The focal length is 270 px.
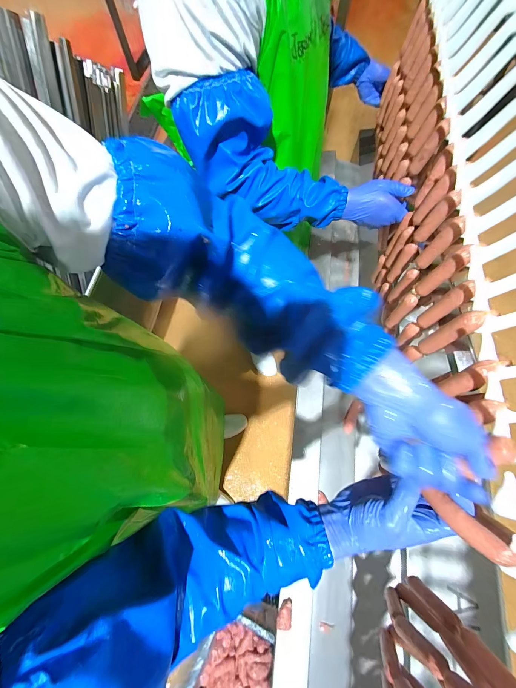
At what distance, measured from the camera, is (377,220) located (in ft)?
1.714

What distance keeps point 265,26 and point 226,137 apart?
13.3 cm

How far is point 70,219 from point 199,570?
349 mm

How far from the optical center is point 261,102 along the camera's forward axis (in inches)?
15.79

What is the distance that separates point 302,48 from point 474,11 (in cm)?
31.1

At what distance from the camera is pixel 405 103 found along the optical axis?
1.870 feet

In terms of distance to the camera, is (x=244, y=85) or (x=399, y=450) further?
(x=244, y=85)

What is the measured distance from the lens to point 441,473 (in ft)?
0.790

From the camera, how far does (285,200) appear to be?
492mm

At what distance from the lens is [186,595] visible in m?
0.280

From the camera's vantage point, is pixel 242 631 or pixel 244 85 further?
pixel 242 631

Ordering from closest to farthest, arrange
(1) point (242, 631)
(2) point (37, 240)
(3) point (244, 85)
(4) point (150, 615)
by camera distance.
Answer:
(2) point (37, 240), (4) point (150, 615), (3) point (244, 85), (1) point (242, 631)

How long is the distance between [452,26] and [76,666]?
968mm

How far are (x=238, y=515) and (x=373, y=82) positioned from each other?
109.8 centimetres

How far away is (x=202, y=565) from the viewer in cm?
29.4

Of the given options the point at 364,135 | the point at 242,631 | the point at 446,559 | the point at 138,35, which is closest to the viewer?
the point at 446,559

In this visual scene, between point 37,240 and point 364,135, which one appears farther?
point 364,135

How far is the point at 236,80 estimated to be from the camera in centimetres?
37.9

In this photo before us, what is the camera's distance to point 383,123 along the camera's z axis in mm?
695

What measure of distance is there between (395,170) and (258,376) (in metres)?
1.049

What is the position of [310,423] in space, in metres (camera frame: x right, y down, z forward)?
(0.140, 0.210, 0.719)

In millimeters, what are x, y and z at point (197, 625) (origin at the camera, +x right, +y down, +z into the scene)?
(-61, 282, 273)

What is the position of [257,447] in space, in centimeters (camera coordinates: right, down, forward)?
(-0.1, 50.2, 131.6)
